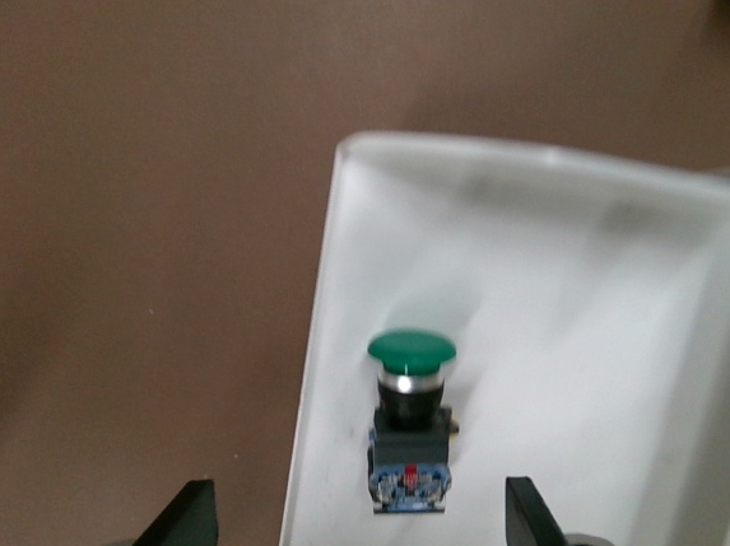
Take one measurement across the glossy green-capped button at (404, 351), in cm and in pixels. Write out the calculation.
Physical span: about 4.0 cm
Edges: (368, 351), (455, 351)
Span in pixels = 455 - 368 = 87 px
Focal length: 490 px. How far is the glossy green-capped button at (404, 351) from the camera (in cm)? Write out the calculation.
Distance = focal length * physical span / span in pixels = 490 * 4.0 / 87 = 22.5 cm
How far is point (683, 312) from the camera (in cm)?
26.3
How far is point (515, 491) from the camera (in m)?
0.137
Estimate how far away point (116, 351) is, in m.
0.309
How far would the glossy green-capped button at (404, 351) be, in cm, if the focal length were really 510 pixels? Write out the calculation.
Distance = focal length * physical span / span in pixels = 510 * 4.0 / 87 = 23.4 cm
